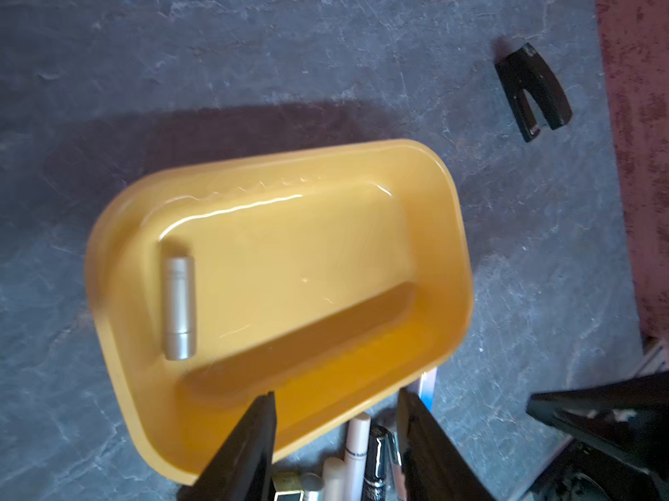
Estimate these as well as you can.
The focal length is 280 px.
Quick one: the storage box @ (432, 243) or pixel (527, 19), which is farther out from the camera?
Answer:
Pixel (527, 19)
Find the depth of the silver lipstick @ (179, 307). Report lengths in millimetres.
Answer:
188 millimetres
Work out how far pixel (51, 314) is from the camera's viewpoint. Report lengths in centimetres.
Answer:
17.8 centimetres
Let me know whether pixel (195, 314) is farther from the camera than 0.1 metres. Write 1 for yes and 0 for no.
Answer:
1
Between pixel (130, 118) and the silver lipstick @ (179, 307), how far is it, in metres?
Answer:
0.126 metres
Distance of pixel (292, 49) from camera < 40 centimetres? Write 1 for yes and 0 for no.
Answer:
1
